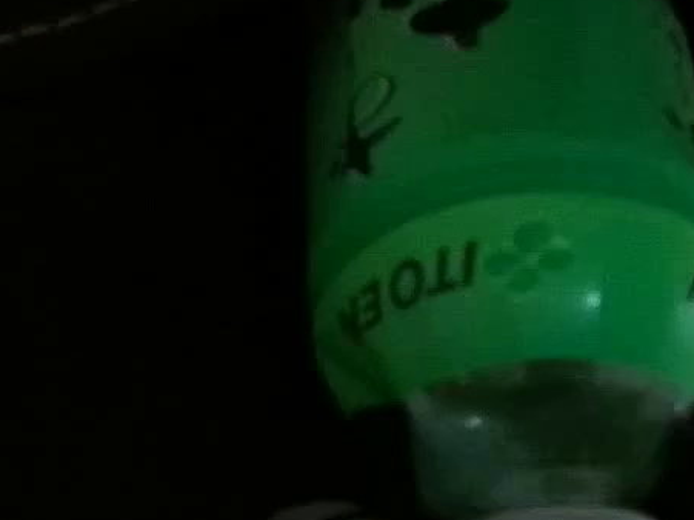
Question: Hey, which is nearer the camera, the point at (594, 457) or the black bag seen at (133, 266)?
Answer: point at (594, 457)

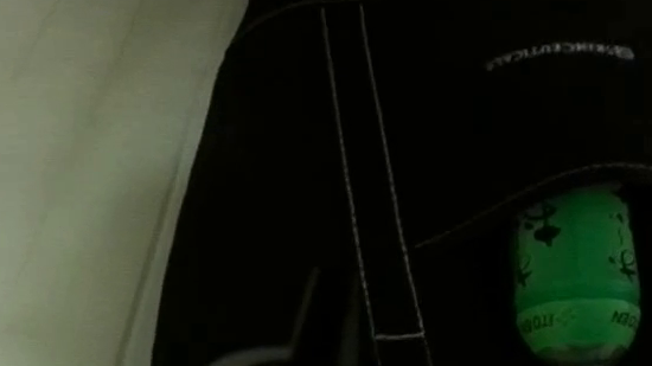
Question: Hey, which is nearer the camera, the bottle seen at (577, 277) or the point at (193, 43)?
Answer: bottle seen at (577, 277)

